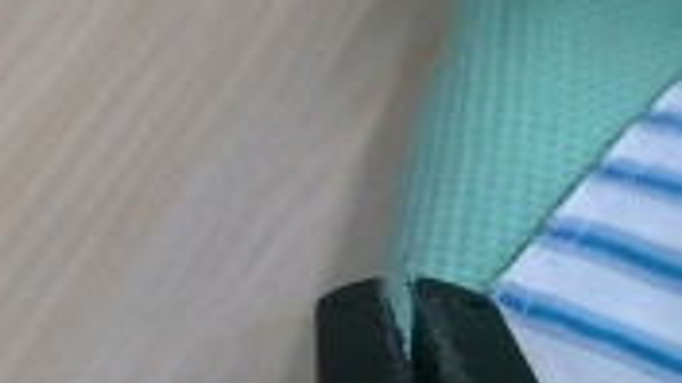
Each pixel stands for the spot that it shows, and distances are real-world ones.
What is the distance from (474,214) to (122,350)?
3.06 inches

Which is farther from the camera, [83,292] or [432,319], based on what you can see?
[83,292]

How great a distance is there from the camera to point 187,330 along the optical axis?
6.31 inches

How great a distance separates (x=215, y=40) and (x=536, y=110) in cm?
9.4

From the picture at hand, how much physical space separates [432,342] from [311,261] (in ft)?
0.269

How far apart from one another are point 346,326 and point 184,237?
0.285 ft

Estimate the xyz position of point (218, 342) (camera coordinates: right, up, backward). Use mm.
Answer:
(-24, -29, -159)

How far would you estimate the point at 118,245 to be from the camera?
0.558 feet

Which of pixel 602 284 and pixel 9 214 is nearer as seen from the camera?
pixel 602 284

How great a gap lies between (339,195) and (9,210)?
6.8cm

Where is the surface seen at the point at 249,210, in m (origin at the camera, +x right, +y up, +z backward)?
(-0.019, -0.004, -0.174)

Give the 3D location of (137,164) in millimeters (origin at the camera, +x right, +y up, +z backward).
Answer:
(-43, 5, -180)

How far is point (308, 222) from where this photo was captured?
173mm

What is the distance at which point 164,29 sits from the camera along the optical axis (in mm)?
200

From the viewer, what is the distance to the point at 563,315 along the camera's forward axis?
0.390 feet

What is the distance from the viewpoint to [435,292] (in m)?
0.096

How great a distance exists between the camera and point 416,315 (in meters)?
0.094

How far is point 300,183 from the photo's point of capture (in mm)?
178

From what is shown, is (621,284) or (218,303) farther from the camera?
(218,303)

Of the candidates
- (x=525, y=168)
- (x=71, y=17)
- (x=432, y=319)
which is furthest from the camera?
(x=71, y=17)

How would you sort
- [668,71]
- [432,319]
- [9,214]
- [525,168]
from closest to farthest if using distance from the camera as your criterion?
[432,319], [525,168], [668,71], [9,214]

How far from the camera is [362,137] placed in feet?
0.605
